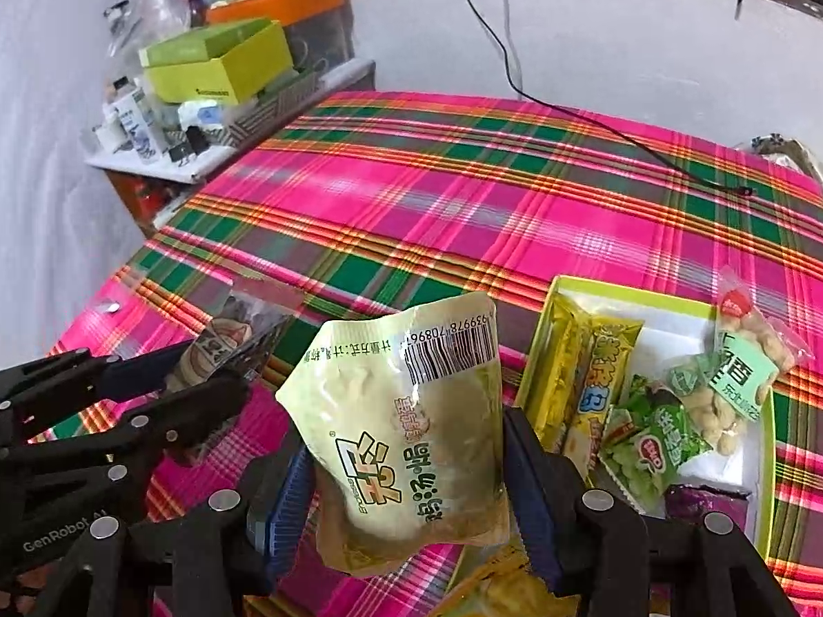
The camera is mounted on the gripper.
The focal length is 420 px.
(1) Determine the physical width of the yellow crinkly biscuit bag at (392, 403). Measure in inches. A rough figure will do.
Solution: 2 inches
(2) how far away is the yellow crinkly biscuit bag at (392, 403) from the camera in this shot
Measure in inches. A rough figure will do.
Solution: 4 inches
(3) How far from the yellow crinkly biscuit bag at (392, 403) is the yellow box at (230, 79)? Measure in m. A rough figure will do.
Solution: 0.66 metres
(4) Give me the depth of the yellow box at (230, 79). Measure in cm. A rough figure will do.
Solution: 56 centimetres
